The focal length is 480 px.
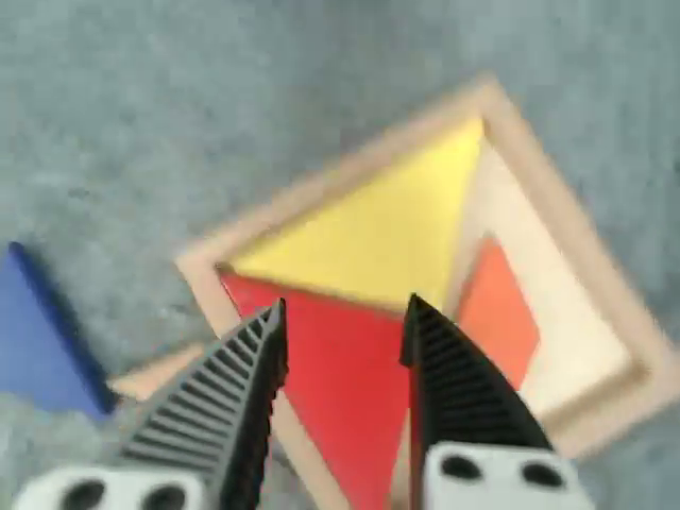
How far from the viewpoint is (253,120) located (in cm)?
16.8

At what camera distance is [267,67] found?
17.0 centimetres

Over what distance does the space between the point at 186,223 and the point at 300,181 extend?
0.137 feet

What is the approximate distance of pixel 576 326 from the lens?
0.16 metres

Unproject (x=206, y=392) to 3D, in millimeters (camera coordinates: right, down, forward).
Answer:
(-25, 26, 92)

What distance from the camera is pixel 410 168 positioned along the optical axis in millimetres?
158

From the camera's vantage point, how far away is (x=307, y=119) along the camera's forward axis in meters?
0.17

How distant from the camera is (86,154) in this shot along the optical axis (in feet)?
0.55

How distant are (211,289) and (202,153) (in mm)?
49

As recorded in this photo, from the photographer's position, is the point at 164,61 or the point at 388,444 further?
the point at 164,61

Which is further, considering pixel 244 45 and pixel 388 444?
pixel 244 45

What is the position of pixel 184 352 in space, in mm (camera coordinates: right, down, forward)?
(-51, 32, 160)

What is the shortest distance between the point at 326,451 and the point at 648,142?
15.1 cm

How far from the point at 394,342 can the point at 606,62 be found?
0.12 m

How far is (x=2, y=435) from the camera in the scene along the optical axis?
16.0cm

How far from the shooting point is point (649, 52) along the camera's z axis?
169 millimetres

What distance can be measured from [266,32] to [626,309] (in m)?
0.15

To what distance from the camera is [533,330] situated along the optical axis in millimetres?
155

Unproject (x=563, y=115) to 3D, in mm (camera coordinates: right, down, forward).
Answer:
(78, -49, 168)

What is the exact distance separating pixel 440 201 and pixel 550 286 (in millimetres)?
46
